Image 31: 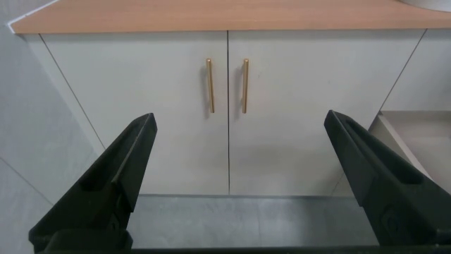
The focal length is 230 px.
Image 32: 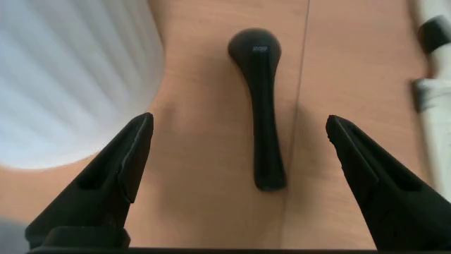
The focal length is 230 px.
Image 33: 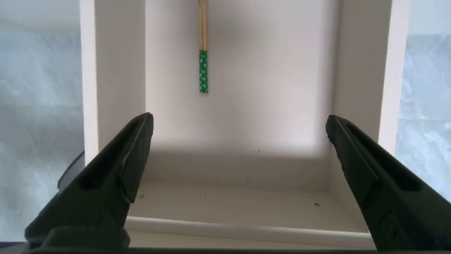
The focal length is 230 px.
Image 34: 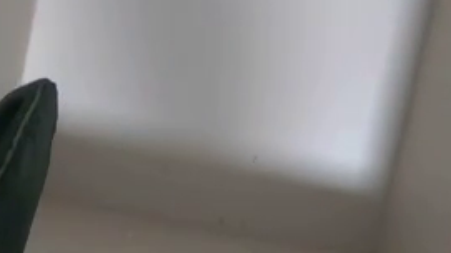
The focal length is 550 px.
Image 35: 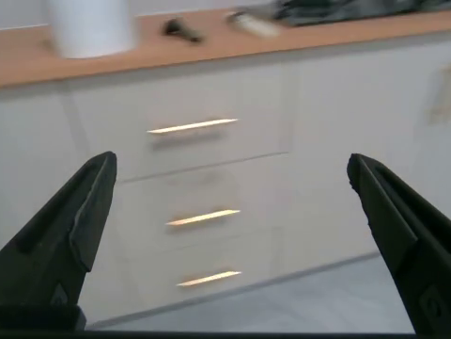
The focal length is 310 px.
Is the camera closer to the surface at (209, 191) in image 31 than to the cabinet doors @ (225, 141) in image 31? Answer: Nope
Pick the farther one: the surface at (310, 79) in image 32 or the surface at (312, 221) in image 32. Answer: It's the surface at (310, 79) in image 32.
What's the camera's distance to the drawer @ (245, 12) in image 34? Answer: Estimated at 18 inches.
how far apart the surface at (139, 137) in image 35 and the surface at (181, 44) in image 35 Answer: About 7 inches, straight-line.
